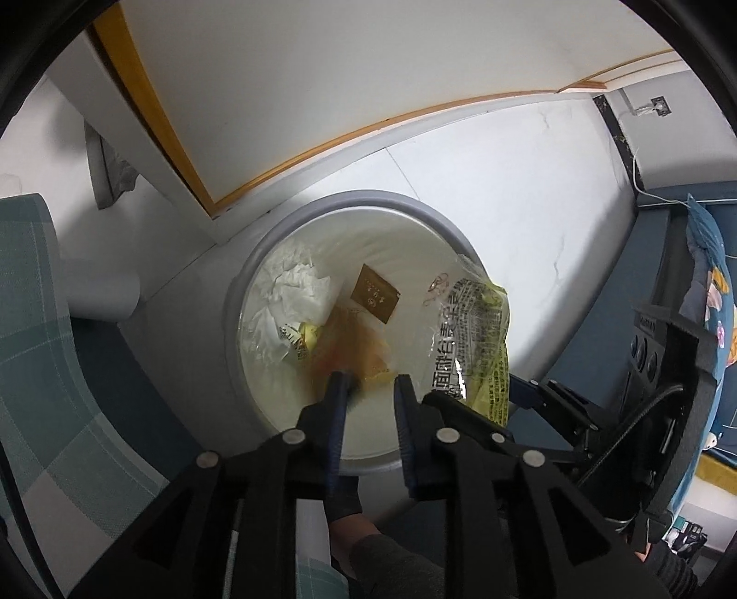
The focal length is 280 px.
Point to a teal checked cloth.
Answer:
(37,346)

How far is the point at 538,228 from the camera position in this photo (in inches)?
19.66

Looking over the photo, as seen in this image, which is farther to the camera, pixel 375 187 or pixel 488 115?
pixel 488 115

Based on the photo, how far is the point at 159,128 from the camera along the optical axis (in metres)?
0.096

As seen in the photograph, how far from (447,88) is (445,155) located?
15.4 centimetres

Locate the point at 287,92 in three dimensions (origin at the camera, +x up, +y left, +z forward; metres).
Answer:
(0.155, 0.057, 0.148)

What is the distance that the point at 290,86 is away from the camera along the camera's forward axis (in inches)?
5.60

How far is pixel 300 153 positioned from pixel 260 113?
118 mm

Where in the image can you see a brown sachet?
(376, 300)

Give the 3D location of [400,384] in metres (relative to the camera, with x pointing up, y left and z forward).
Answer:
(-0.029, -0.014, 0.114)

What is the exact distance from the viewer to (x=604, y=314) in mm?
456

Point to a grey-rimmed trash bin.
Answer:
[369, 198]

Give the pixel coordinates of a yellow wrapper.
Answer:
(304, 337)

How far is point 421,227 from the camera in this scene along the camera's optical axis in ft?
0.650

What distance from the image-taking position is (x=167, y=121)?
0.097 metres

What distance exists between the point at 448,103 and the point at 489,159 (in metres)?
0.166

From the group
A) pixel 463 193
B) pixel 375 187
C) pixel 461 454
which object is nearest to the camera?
pixel 461 454

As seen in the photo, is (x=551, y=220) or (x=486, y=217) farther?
(x=551, y=220)

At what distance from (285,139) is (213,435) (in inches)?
15.22

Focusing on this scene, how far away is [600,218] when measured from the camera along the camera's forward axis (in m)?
0.602

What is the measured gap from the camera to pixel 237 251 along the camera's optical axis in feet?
1.146
